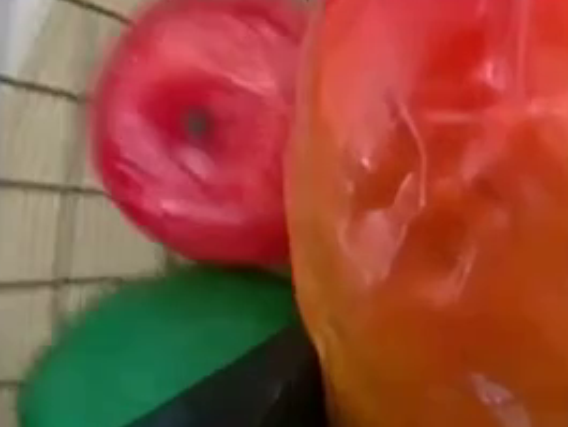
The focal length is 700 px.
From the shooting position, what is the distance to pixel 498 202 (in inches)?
2.75

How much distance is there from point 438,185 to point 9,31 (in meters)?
0.26

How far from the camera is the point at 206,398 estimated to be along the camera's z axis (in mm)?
77

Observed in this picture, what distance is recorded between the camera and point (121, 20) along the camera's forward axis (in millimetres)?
275

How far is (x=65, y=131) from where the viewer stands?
28.2 centimetres

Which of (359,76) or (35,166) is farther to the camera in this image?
(35,166)

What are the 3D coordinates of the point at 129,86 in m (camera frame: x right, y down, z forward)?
(-0.037, -0.031, 0.185)

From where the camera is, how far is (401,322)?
0.08m

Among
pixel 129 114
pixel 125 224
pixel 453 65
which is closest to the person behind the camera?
pixel 453 65

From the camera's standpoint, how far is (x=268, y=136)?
0.18 meters

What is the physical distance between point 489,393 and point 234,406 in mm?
28

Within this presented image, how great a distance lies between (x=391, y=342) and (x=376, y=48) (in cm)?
3.3

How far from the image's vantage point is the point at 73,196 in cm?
28.0

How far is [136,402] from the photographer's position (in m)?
0.18

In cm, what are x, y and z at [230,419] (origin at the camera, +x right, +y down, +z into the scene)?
(-0.5, 2.1, 7.2)

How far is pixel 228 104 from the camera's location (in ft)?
0.58

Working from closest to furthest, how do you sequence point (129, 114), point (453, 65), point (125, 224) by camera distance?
point (453, 65), point (129, 114), point (125, 224)

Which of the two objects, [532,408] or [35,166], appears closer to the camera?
[532,408]

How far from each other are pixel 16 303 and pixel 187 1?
15.4 centimetres

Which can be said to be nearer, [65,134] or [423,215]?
[423,215]

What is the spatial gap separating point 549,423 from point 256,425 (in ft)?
0.11

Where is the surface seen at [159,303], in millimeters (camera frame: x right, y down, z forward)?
(-32, 24, 198)
